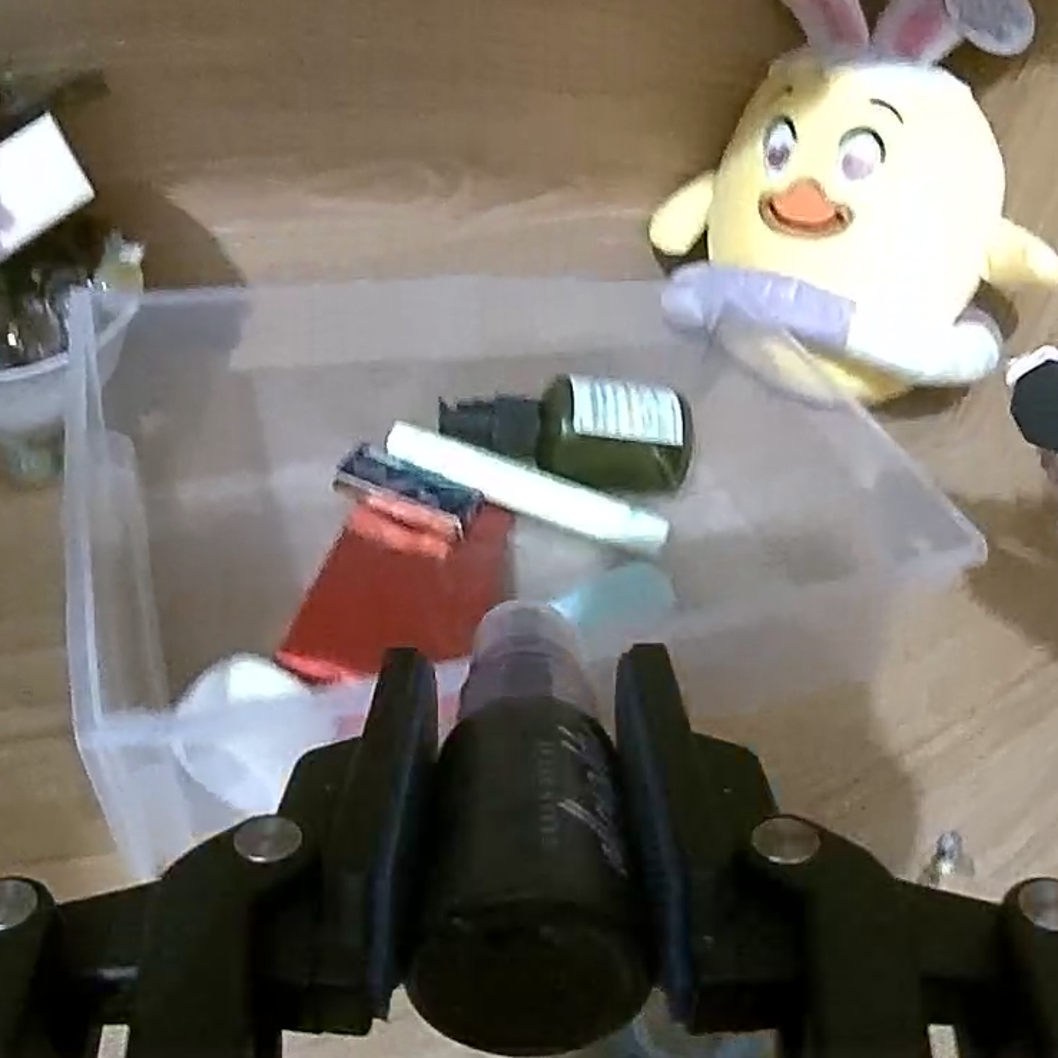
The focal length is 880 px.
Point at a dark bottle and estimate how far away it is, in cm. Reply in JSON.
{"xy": [604, 434], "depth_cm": 31.9}
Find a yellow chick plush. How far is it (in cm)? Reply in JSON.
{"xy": [859, 188], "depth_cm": 36.3}
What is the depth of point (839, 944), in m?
0.063
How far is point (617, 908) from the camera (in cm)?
7.6
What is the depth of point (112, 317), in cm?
25.5
